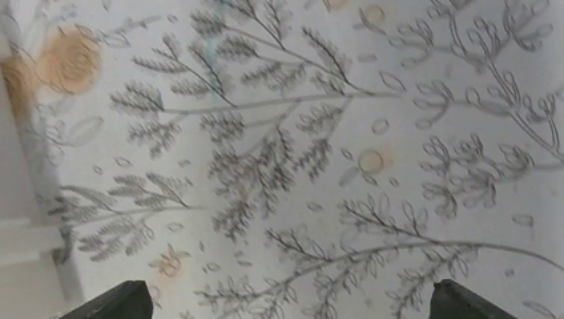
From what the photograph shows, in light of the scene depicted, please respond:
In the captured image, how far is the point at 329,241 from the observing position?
0.737ft

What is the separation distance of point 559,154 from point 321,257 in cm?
9.5

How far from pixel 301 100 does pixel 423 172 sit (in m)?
0.055

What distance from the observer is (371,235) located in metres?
0.220

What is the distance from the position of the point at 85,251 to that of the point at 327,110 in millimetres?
125

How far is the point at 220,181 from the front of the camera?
239 millimetres

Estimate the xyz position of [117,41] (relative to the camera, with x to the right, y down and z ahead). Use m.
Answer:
(-0.071, -0.050, 0.256)

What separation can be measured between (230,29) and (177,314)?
12.1cm

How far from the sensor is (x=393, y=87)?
0.220 metres

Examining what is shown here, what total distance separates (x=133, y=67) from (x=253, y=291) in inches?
4.29

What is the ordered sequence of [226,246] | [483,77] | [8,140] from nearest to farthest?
[483,77] → [226,246] → [8,140]

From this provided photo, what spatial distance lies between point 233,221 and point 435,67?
99 millimetres

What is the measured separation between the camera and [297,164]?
23.0 cm

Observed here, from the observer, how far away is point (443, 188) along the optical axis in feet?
0.699

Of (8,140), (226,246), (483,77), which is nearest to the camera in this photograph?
(483,77)

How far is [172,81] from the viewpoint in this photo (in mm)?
248

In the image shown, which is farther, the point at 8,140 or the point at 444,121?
the point at 8,140

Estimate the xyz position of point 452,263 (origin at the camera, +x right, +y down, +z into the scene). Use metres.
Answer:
(0.064, 0.039, 0.210)

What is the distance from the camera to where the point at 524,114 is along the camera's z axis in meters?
0.206

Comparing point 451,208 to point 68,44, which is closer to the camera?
point 451,208

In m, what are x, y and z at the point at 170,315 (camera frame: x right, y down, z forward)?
(-0.048, 0.068, 0.243)

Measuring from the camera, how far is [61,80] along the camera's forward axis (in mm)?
264

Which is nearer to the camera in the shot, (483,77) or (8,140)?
(483,77)
